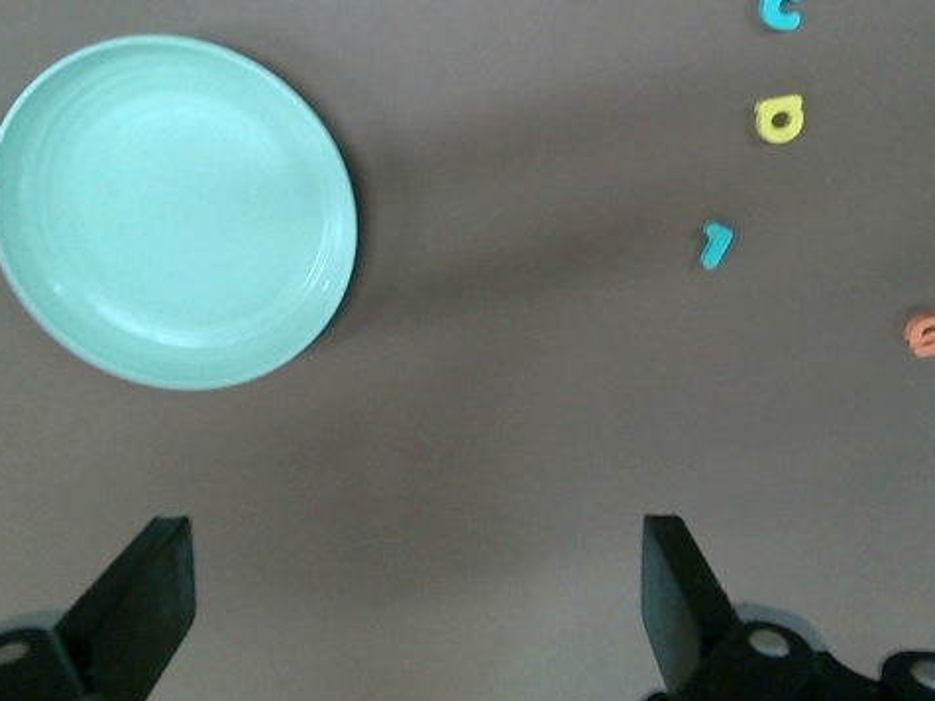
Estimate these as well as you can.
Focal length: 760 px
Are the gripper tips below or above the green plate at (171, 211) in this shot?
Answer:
below
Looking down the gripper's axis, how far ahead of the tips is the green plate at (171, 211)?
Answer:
10.5 in
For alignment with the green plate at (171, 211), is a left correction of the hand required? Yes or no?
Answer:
yes
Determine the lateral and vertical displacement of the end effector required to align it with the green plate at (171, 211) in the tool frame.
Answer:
6.1 in to the left, 2.3 in up
